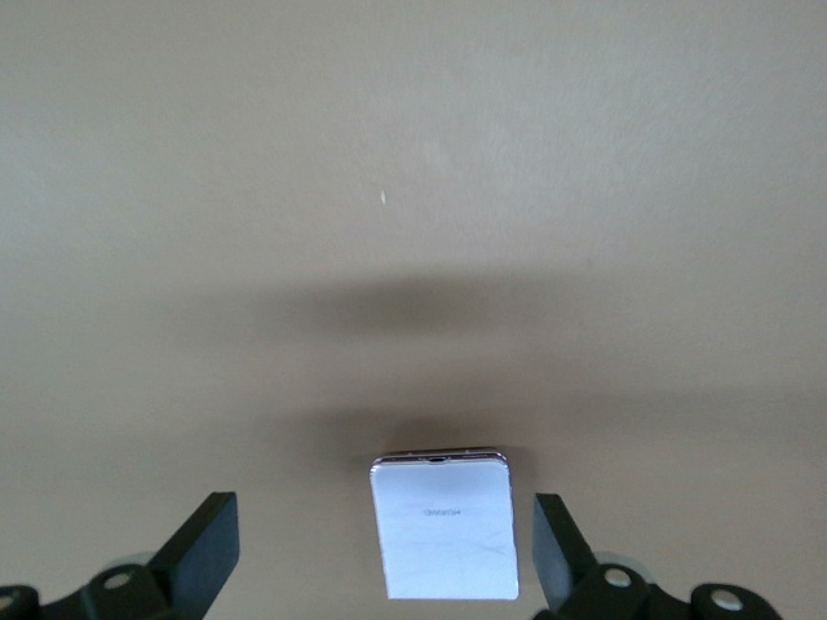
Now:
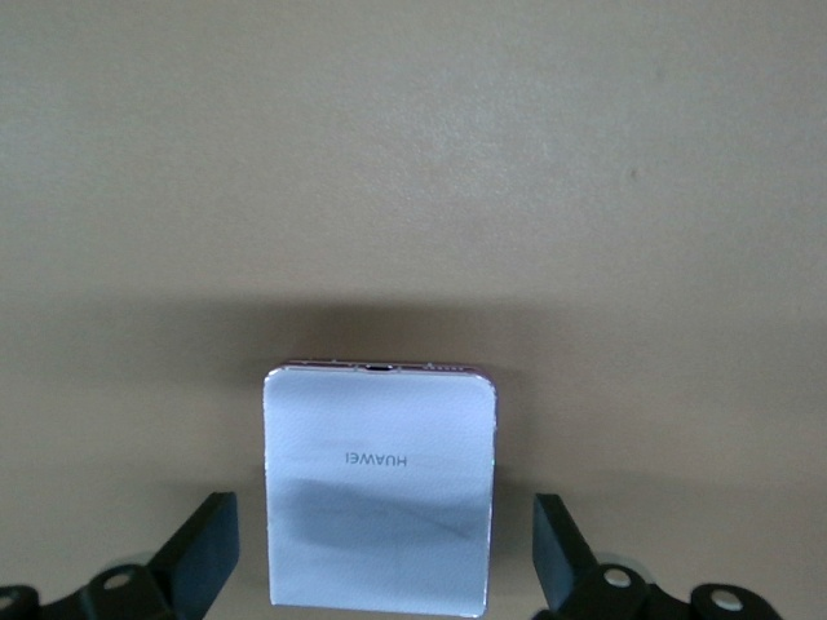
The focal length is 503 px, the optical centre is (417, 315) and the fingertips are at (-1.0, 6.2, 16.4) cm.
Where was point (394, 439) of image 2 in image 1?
[451, 500]
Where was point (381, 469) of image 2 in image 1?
[445, 518]
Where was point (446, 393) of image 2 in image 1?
[478, 471]
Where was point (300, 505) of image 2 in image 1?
[400, 541]
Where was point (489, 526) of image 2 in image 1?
[513, 544]
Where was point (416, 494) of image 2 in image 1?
[468, 530]
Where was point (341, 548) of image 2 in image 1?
[427, 564]
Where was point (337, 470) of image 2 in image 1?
[420, 520]
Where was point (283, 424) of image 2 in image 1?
[385, 496]
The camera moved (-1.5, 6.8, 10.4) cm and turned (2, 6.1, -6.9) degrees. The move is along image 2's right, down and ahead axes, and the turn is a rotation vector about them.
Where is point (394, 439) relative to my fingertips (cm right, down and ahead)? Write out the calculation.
In image 1: (451, 500)
Lens distortion: small
With the camera's turn undone = (451, 500) rotated by (-2, -6.1, 6.9) degrees = (374, 520)
Parallax in y = 520 - 439 = 81 px
Pixels from centre = 520 - 315 = 205 px
Depth = (focal length * move down - pixels from centre * move ahead) / parallax = (503 * 6.8 - 205 * 10.4) / 81 = (3420.4 - 2132) / 81 = 1288.4 / 81 = 15.9 cm
Right of the camera = (x - centre x) * depth / focal length = (394 - 417) * 15.9 / 503 = -0.7 cm
Down from the camera = (y - centre y) * depth / focal length = (439 - 315) * 15.9 / 503 = 3.9 cm
Offset = (right, down, depth) - fingertips = (-0.7, 3.9, 15.9) - (-1.0, 6.2, 16.4) = (0.3, -2.3, -0.5) cm
Would closing now pinch that exact spot? no
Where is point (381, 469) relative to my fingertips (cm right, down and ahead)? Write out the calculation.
In image 1: (445, 518)
Lens distortion: small
With the camera's turn undone = (445, 518) rotated by (-2, -6.1, 6.9) degrees = (365, 538)
Parallax in y = 538 - 469 = 69 px
Pixels from centre = 538 - 315 = 223 px
Depth = (focal length * move down - pixels from centre * move ahead) / parallax = (503 * 6.8 - 223 * 10.4) / 69 = (3420.4 - 2319.2) / 69 = 1101.2 / 69 = 16.0 cm
Right of the camera = (x - centre x) * depth / focal length = (381 - 417) * 16.0 / 503 = -1.1 cm
Down from the camera = (y - centre y) * depth / focal length = (469 - 315) * 16.0 / 503 = 4.9 cm
Offset = (right, down, depth) - fingertips = (-1.1, 4.9, 16.0) - (-1.0, 6.2, 16.4) = (-0.1, -1.3, -0.4) cm
Would closing now pinch that exact spot? maybe
